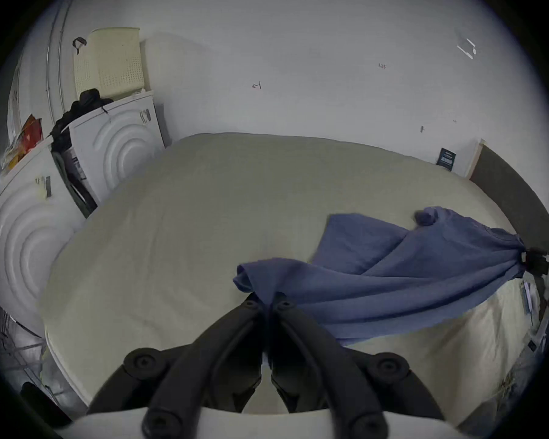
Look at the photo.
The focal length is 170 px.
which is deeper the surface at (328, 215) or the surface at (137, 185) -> surface at (137, 185)
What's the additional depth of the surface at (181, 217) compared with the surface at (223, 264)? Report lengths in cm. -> 8.2
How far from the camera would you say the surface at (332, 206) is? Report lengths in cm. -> 37.9
